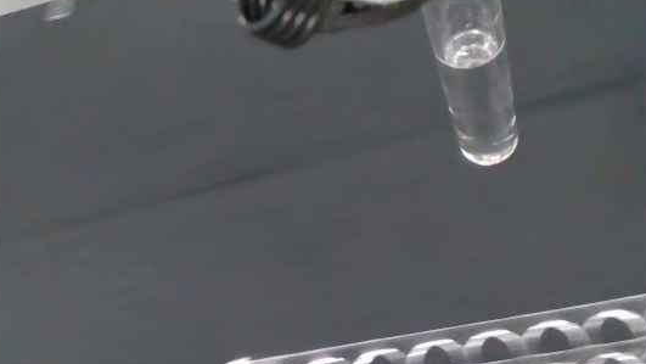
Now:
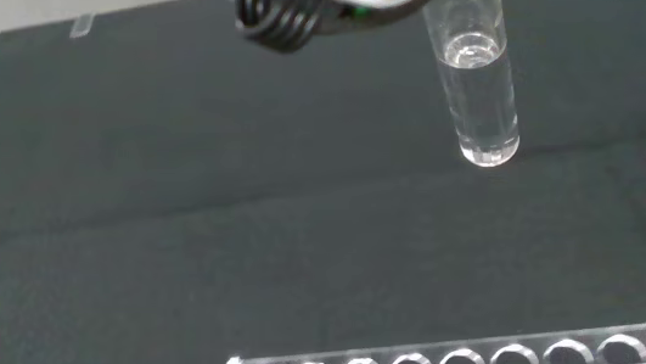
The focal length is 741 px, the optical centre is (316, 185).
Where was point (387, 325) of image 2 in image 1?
[410, 307]
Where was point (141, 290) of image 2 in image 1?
[141, 286]
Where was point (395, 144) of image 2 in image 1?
[407, 106]
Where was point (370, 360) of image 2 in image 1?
[394, 350]
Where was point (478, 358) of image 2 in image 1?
[515, 338]
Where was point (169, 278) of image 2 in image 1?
[170, 271]
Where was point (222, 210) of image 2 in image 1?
[223, 192]
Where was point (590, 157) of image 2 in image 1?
[625, 103]
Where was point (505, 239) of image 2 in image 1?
[536, 201]
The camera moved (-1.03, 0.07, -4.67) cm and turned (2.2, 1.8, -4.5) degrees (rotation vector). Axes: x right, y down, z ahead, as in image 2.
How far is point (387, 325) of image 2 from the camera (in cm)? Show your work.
In image 1: (410, 307)
Lens distortion: small
Corrected for the turn = (410, 307) rotated by (-2.2, -1.8, 4.5) degrees = (376, 342)
Shift in y = 342 − 325 = 17 px
Pixels from centre = 342 − 185 = 157 px
Depth = (focal length × move down − pixels from centre × move ahead) / shift = (741 × 0.07 − 157 × (-4.67)) / 17 = (51.87 − (-733.19)) / 17 = 785.06 / 17 = 46.2 cm
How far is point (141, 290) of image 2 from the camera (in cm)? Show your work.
In image 1: (141, 286)
Lens distortion: small
Corrected for the turn = (141, 286) rotated by (-2.2, -1.8, 4.5) degrees = (107, 301)
Shift in x = 107 − 141 = -34 px
Pixels from centre = 107 − 316 = -209 px
Depth = (focal length × move right − pixels from centre × move ahead) / shift = (741 × (-1.03) − (-209) × (-4.67)) / (-34) = (-763.23 − 976.03) / (-34) = -1739.26 / (-34) = 51.2 cm
